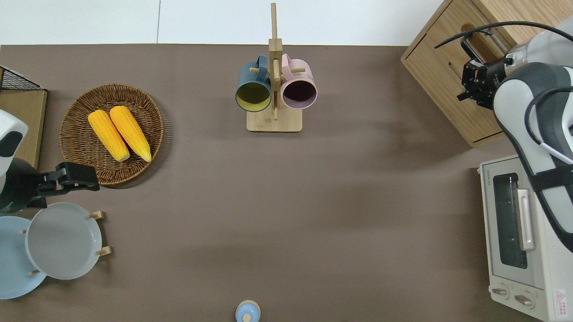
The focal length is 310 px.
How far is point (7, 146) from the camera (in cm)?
34.3
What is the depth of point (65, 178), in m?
0.422
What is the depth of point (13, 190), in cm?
37.1
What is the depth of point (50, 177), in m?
0.426
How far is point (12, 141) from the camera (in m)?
0.347
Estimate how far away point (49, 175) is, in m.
0.426
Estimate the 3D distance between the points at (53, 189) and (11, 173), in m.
0.080
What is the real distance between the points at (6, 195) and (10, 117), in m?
0.093
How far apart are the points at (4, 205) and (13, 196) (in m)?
0.014
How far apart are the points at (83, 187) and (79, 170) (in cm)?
4.2
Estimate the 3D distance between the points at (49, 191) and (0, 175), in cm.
10.1
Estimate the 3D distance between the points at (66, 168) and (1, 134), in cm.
9.9
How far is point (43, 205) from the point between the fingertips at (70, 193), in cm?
4.2
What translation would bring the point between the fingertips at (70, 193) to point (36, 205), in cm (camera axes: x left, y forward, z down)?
3.7, -2.4, 1.8
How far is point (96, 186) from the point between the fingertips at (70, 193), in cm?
5.1
